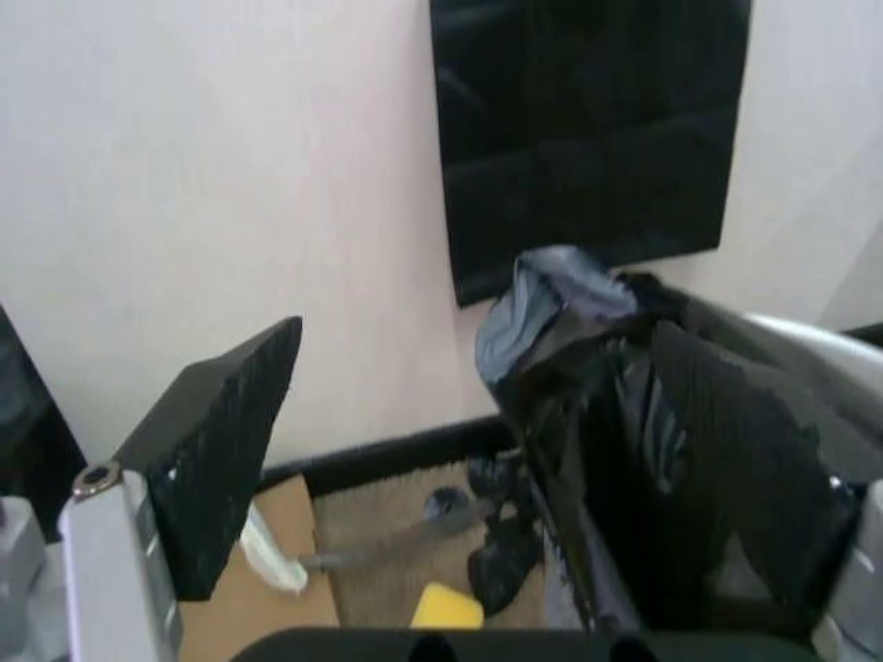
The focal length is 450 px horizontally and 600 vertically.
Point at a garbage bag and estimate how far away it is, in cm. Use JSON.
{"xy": [712, 448], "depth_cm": 9.9}
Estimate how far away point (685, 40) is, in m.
0.417
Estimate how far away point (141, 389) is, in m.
0.502
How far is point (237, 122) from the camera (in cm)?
40.8
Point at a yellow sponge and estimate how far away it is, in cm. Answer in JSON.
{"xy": [443, 607], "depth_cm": 46.2}
